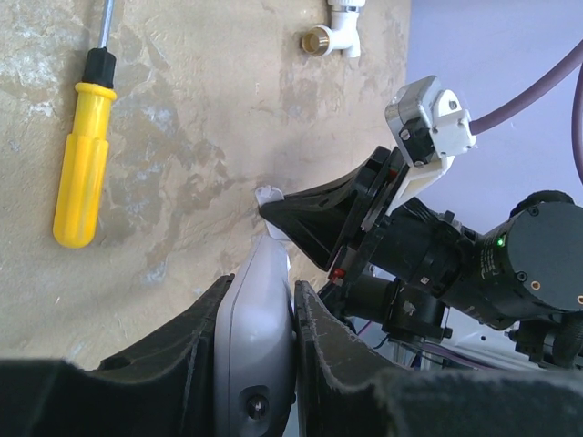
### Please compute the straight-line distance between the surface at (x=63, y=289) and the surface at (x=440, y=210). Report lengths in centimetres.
Around 69.9 centimetres.

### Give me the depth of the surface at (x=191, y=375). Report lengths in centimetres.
Close to 7.2 centimetres.

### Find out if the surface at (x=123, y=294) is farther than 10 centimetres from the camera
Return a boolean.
true

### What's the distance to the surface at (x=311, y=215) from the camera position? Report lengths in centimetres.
Maybe 31.1 centimetres.

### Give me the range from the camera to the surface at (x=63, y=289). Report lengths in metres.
About 0.205 metres from the camera.

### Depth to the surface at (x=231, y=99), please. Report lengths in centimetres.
It's about 29.7 centimetres away.

